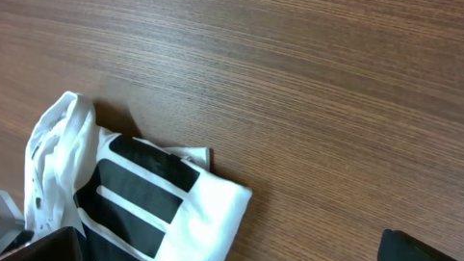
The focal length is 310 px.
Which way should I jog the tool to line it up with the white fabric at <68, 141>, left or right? left
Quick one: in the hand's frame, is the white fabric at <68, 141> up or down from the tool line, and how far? down 5.5 centimeters
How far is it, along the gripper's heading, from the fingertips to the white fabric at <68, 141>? 17.7 centimeters
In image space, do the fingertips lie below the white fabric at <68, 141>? yes
